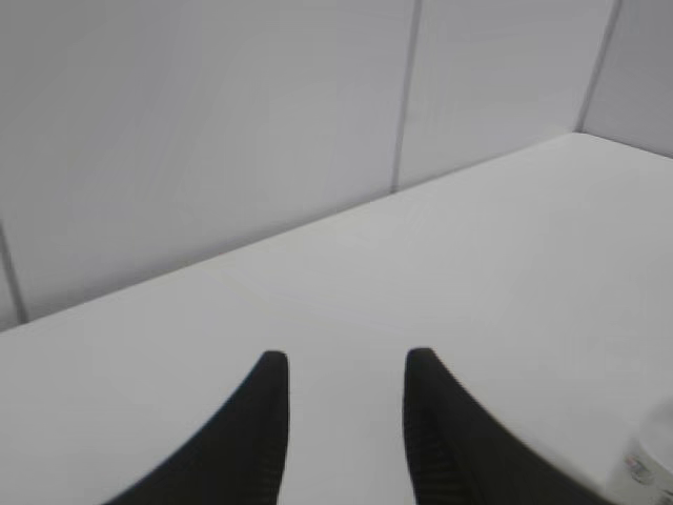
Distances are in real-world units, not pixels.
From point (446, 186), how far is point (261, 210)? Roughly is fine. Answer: 0.24 meters
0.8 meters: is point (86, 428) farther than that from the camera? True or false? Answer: false
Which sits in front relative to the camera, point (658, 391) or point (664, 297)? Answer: point (658, 391)
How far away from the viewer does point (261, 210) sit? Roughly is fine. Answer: 0.54 meters
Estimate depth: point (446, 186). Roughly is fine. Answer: 0.65 meters
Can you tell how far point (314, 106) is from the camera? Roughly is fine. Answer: 0.53 meters
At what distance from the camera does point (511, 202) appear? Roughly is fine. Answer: 0.62 meters
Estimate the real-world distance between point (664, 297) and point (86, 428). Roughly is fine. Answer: 0.47 meters
